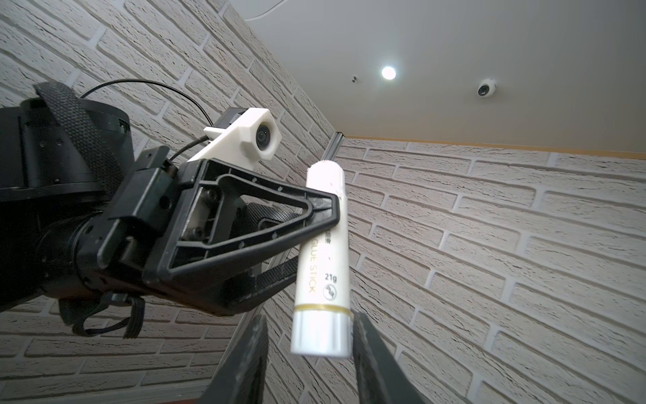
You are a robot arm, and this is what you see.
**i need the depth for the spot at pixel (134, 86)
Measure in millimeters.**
520 millimeters

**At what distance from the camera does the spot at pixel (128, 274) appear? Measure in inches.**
4.5 inches

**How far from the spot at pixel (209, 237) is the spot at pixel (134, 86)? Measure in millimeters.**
595 millimeters

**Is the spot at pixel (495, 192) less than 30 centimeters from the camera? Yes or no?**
no

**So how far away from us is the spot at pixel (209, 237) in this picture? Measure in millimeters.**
118 millimeters

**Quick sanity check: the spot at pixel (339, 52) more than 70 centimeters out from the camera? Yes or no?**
no

